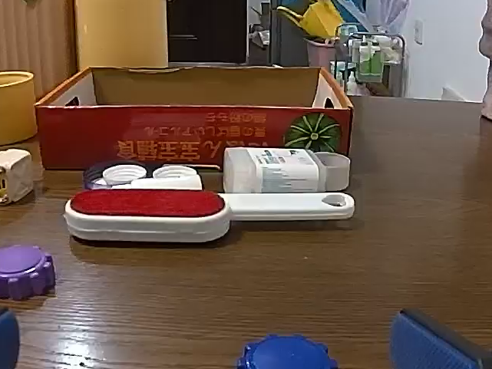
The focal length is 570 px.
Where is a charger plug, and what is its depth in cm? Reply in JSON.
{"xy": [8, 179], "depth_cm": 50.9}
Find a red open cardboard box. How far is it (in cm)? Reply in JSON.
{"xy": [194, 130], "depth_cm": 57.2}
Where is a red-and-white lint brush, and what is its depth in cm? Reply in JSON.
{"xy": [148, 217], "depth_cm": 43.4}
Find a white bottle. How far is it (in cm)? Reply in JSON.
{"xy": [271, 171], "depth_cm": 48.3}
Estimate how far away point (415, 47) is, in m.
2.090
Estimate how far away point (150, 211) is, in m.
0.440
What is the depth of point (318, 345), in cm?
30.4
